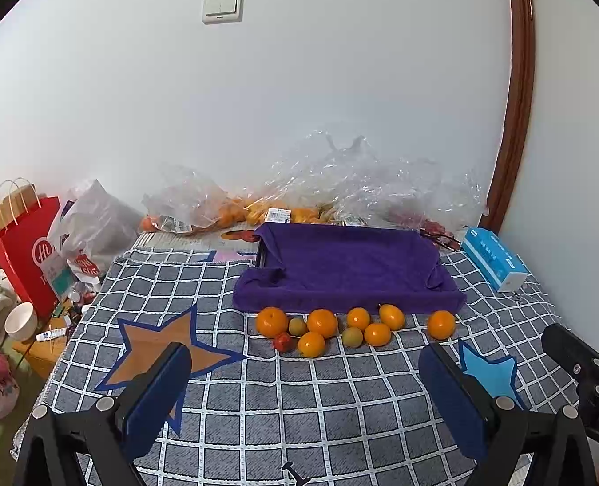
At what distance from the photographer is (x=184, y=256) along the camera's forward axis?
478mm

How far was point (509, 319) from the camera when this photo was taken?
1.200 feet

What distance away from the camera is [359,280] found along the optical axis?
1.473 feet

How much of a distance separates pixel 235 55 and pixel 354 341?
60.7cm

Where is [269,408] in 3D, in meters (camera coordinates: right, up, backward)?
(-0.032, -0.170, -0.244)

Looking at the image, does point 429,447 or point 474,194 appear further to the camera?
point 474,194

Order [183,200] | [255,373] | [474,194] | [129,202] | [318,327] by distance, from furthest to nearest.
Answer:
[129,202] → [474,194] → [183,200] → [318,327] → [255,373]

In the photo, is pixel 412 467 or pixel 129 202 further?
pixel 129 202

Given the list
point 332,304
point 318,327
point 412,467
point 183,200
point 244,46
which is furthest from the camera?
point 244,46

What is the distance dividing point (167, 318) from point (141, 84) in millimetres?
543

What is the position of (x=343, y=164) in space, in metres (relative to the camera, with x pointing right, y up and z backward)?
(0.098, 0.177, -0.589)

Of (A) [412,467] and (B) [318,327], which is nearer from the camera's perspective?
(A) [412,467]

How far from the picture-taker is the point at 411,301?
37.9 cm

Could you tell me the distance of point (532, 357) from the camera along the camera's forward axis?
0.288 m

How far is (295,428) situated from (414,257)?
403 mm

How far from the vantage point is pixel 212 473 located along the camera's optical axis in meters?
0.179

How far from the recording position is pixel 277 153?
615 mm

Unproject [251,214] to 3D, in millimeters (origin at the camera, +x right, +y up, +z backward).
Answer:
(-106, 64, -599)

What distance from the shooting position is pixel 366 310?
14.90 inches

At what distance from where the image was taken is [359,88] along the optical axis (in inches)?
21.64

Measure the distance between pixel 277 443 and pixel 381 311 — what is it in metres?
0.229

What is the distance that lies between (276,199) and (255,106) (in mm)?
224

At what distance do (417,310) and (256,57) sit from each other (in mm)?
596
